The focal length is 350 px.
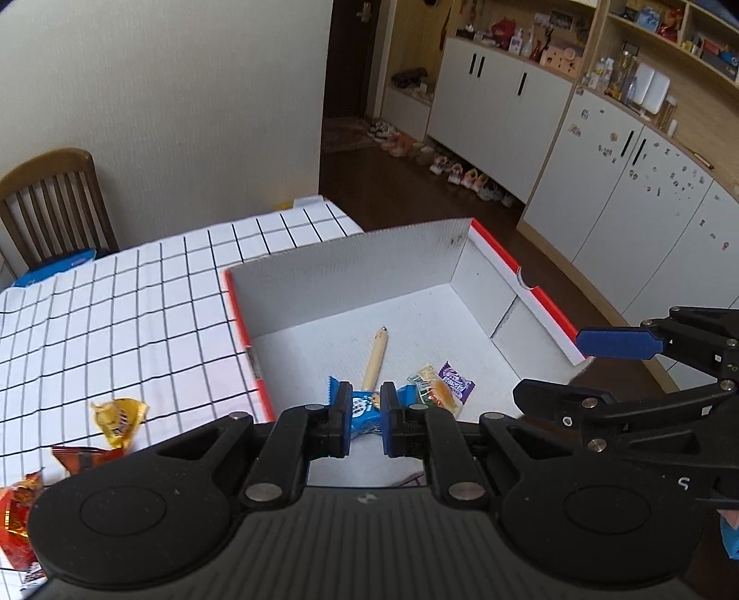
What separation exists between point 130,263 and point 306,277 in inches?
11.05

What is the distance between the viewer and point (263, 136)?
0.989m

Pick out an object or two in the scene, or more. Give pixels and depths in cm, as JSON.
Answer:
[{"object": "yellow foil snack", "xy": [118, 418], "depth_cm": 24.2}, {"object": "checked tablecloth", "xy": [139, 296], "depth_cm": 36.2}]

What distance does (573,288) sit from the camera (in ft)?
5.144

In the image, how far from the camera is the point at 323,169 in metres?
2.039

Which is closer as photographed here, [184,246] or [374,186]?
[184,246]

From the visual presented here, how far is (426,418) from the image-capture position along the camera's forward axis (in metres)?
0.095

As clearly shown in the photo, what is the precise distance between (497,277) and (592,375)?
4.129 ft

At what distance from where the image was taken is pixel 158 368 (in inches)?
12.16

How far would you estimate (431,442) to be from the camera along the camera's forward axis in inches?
3.15

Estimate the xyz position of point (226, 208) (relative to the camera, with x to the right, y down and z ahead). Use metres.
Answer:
(-0.490, -0.350, 1.111)

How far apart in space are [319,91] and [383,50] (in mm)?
1780

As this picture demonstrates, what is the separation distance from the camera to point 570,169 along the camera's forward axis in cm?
137.8

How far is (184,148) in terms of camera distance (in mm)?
870

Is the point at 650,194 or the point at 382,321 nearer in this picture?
the point at 382,321

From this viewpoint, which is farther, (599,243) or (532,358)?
(599,243)

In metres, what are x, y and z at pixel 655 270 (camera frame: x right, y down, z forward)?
(1.295, -0.171, 1.133)

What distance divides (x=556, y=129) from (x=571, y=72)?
38.0 cm
